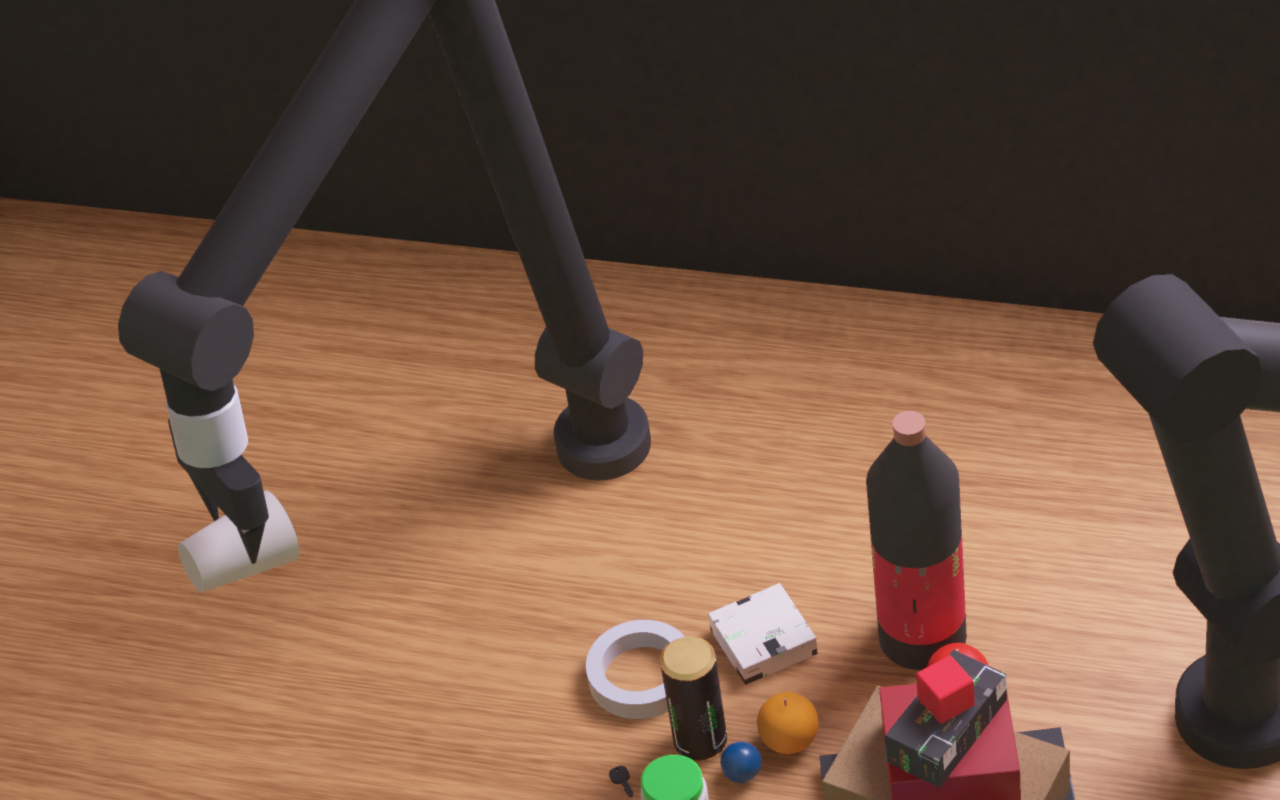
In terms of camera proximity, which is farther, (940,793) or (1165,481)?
(1165,481)

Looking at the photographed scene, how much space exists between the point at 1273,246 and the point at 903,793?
795mm

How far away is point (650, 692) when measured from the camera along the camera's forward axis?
2.893 metres

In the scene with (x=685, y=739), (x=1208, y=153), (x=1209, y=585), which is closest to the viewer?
(x=1209, y=585)

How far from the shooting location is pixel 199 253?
250.1cm

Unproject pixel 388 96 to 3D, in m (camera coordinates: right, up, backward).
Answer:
(-0.280, 0.338, -3.269)

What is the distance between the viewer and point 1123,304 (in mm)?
2408

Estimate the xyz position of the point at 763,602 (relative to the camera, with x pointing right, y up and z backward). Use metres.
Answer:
(0.124, -0.204, -2.954)

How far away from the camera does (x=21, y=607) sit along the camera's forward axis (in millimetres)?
3097

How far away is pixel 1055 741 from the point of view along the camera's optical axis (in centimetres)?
280.6

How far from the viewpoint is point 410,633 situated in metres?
3.012

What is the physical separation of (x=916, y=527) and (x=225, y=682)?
2.438ft

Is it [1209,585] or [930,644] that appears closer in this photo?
[1209,585]

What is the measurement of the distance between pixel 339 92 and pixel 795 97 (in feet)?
2.396

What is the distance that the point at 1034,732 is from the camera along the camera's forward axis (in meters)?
2.816

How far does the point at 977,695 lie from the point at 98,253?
4.351 ft

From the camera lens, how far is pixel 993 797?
267.3 cm
